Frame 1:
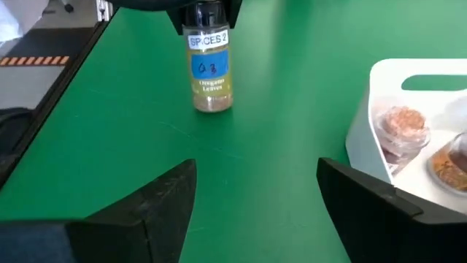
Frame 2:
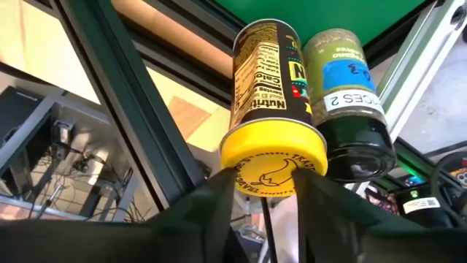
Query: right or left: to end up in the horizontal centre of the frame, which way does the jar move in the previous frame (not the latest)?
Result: Left
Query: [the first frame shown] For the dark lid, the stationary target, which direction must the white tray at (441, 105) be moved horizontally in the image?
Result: Left
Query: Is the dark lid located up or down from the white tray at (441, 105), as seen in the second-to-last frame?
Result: Up
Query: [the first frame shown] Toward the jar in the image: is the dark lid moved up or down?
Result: Down
